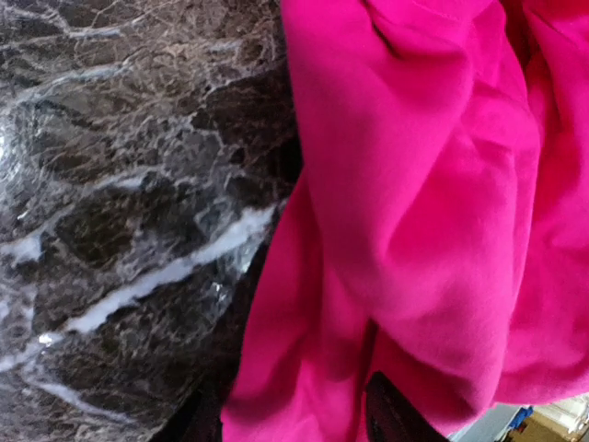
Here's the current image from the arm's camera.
Checking pixel 317,255 against pixel 331,203, the one with less depth is pixel 331,203.
In camera coordinates, pixel 498,283 has a depth of 0.066 m.
Measured from the camera, pixel 392,238 is 0.064 m away.
